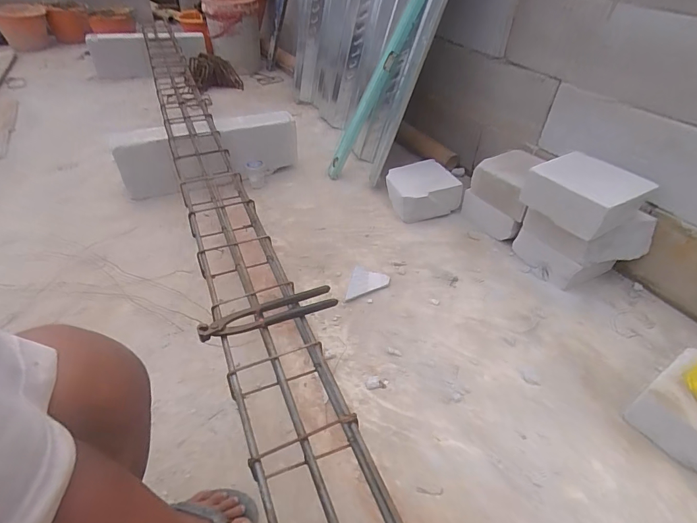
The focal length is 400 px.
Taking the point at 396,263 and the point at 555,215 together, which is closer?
the point at 555,215

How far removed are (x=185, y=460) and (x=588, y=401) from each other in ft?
2.761

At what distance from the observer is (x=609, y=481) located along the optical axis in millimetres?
749

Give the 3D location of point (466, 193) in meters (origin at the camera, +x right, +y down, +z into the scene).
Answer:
(0.413, -0.239, 1.408)

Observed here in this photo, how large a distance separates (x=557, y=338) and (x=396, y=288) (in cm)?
43.4

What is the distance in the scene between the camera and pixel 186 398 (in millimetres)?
870

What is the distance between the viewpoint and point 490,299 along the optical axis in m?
1.129

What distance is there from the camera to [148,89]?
234.3 centimetres

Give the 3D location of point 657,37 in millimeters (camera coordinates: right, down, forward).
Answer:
(787, -571, 1020)

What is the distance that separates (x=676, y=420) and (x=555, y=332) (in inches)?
13.58

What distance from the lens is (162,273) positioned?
3.787 ft

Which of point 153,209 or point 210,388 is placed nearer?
point 210,388

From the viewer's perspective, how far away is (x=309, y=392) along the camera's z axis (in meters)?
0.895

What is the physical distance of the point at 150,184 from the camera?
4.996 ft

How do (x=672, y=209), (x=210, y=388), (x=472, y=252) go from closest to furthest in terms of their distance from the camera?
(x=210, y=388) → (x=672, y=209) → (x=472, y=252)

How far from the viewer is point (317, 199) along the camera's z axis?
156.9 cm

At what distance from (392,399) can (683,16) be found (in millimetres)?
1172

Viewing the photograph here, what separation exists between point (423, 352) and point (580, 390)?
0.351 meters

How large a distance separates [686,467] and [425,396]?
50.1 centimetres

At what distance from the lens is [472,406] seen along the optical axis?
87.5 cm

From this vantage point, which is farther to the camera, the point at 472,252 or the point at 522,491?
the point at 472,252

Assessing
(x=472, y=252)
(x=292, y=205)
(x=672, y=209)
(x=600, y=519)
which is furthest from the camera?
(x=292, y=205)

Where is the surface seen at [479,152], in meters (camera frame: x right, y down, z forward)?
(0.526, -0.436, 1.604)
